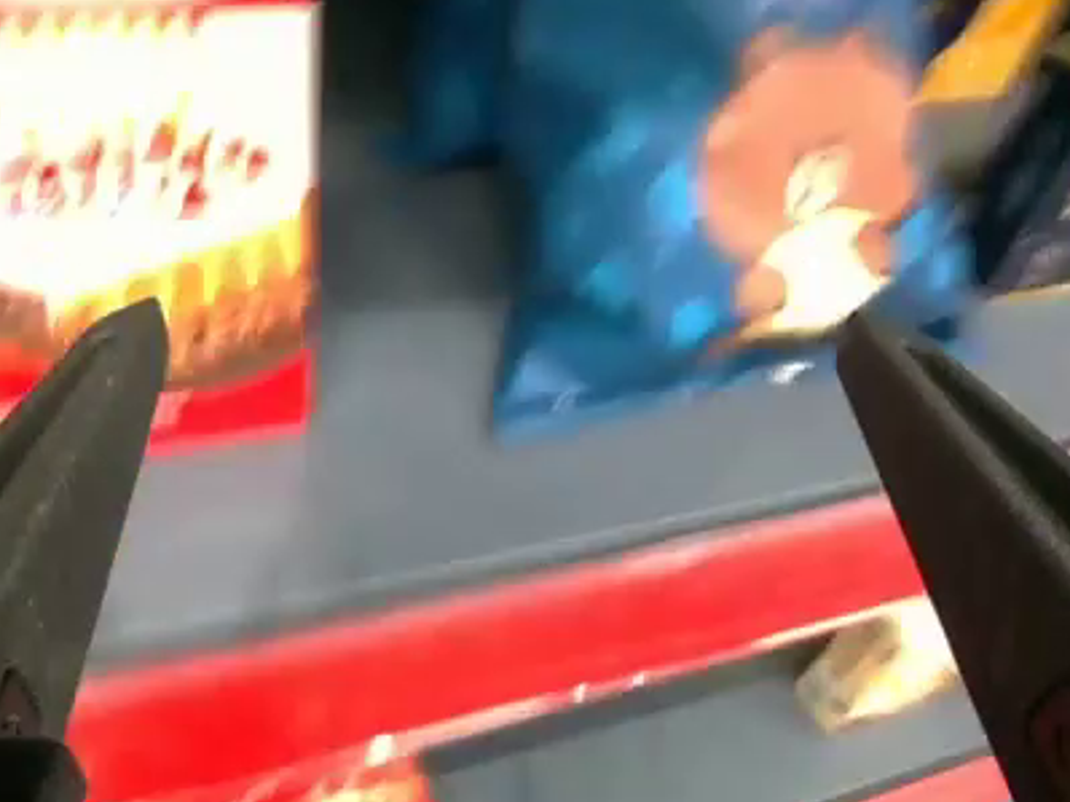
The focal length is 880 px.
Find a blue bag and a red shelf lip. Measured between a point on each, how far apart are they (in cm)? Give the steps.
Blue bag: pixel (709, 135), depth ≈ 27.3 cm
Red shelf lip: pixel (317, 704), depth ≈ 24.2 cm
Offset in the image plane ≈ 20.4 cm
Depth offset = 27.3 - 24.2 = 3.1 cm
Distance = sqrt(offset in the image plane^2 + depth offset^2) = sqrt(20.4^2 + 3.1^2) = 20.6 cm
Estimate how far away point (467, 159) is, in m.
0.433
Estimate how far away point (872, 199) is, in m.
0.293
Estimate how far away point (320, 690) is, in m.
0.242
